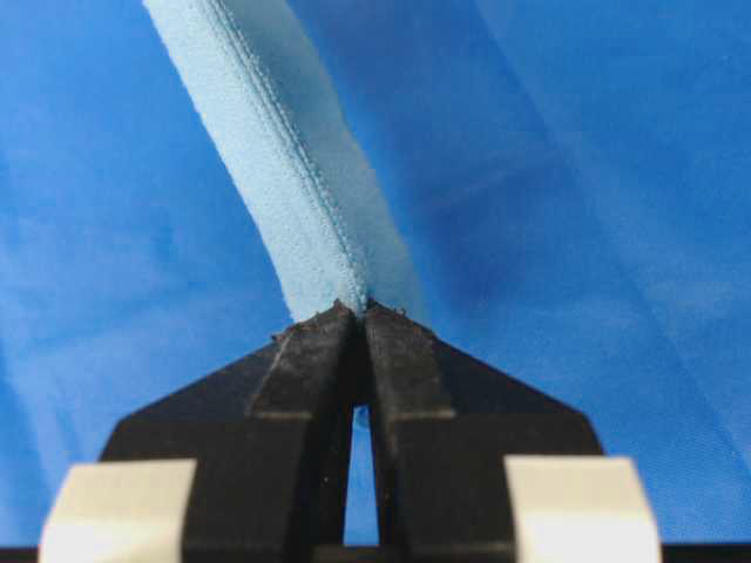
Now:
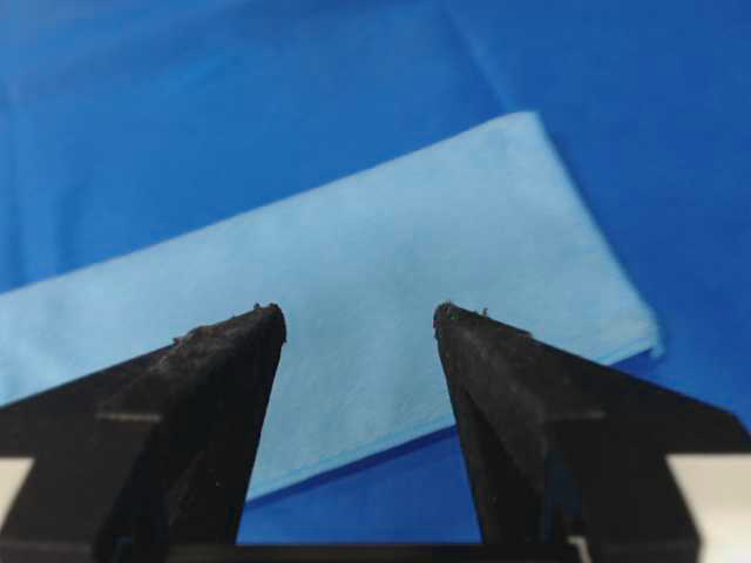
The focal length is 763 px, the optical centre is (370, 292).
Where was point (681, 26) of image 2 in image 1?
out of view
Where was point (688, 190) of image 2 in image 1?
[605, 19]
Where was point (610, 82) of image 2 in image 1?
out of view
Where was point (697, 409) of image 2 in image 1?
on the gripper
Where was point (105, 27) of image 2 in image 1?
out of view
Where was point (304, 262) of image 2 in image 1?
[211, 137]
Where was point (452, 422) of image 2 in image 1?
[385, 300]
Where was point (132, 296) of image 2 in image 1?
[30, 194]
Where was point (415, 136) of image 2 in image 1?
out of view
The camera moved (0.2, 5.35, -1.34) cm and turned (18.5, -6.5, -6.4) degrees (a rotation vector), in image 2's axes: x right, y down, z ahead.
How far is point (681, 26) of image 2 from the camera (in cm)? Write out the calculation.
Same point in image 1: out of view, so can't triangulate
Depth by eye ≈ 43.9 cm
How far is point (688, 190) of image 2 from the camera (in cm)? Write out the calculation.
Same point in image 1: (605, 19)
Lens distortion: small
With the camera's turn undone = (605, 19) rotated by (-18.5, 6.5, 6.4) degrees = (704, 302)
Parallax in y = 302 - 190 = 112 px
Pixels from centre = 302 - 292 = 10 px
Depth = (focal length × move down - pixels from centre × move ahead) / parallax = (763 × 5.35 - 10 × (-1.34)) / 112 = (4082.05 - (-13.4)) / 112 = 4095.45 / 112 = 36.6 cm
